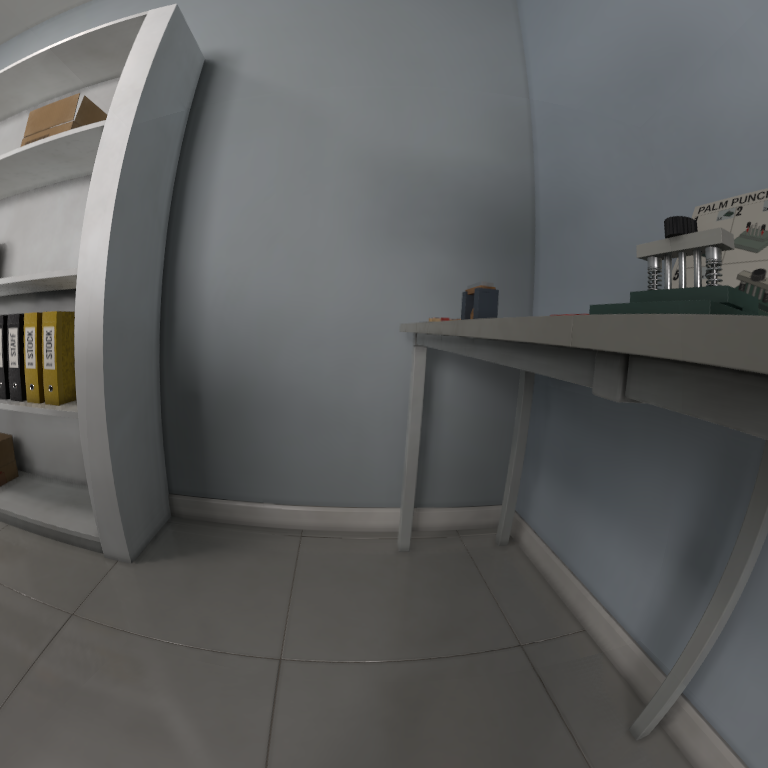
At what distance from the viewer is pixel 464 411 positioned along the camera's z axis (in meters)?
1.36

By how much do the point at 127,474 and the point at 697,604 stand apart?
1523 millimetres

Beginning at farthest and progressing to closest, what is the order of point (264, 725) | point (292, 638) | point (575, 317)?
point (292, 638) → point (264, 725) → point (575, 317)

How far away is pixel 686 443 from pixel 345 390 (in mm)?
1037

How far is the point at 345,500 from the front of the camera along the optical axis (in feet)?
4.48

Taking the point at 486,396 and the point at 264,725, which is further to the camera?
the point at 486,396

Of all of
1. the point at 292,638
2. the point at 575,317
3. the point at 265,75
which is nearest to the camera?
the point at 575,317

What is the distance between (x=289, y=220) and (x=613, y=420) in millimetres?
1182

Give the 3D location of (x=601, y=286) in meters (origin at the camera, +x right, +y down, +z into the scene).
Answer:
(0.605, -0.271, 0.914)

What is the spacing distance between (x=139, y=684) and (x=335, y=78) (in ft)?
6.44

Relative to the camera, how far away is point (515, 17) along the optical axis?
1124mm

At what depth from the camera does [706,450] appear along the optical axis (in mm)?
544

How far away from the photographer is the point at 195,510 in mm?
1299

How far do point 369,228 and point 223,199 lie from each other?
541 mm

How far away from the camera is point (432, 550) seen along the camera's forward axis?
4.152ft

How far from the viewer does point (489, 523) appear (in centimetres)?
143.0

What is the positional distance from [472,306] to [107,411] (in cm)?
102.4

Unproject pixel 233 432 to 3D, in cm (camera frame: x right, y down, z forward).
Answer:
(-54.1, 17.4, 128.6)

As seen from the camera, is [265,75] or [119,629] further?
[265,75]

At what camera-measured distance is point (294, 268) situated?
122.7cm

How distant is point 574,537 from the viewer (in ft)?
3.18

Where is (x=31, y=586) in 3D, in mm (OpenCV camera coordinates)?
(-1058, 608, 667)
